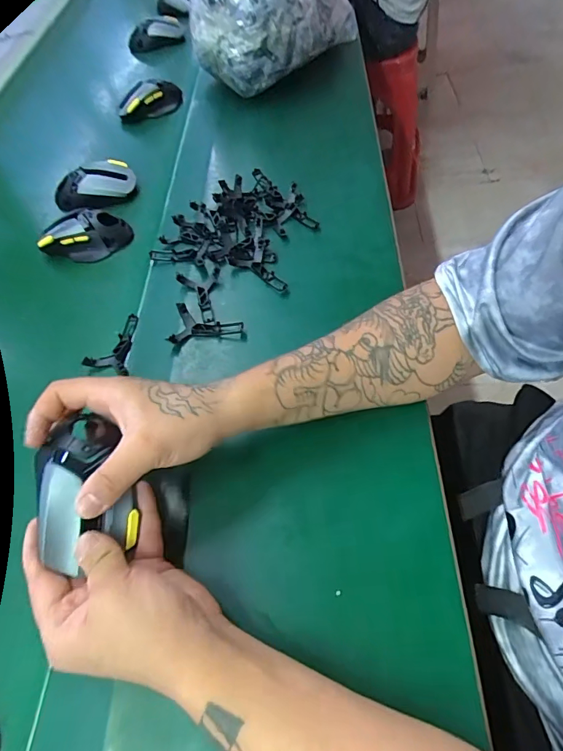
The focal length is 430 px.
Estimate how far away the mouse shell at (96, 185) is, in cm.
61.1
